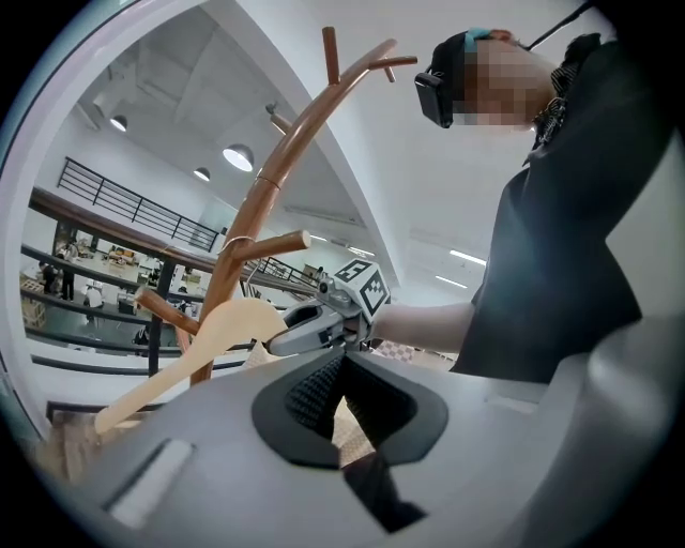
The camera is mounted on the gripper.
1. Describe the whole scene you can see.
A person in dark clothing with a device strapped to their head, their face blurred out, is reaching toward a brown wooden stand with peg-like branches. A gripper with black-and-white square markers is next to a pale wooden hanger, and the dark-padded jaws of another gripper are in the foreground. Behind them is a bright, white-ceilinged space with dark railings, hanging lamps and a busy area with people below.
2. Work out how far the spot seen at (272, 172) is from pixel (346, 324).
Best guess: 22.1 cm.
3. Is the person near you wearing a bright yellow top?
No, the person's top is dark.
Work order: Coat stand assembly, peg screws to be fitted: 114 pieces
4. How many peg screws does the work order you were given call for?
114 pieces
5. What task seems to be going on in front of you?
Handling a clothes hanger by a coat stand
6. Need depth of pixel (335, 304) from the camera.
Somewhere near 23.4 cm.
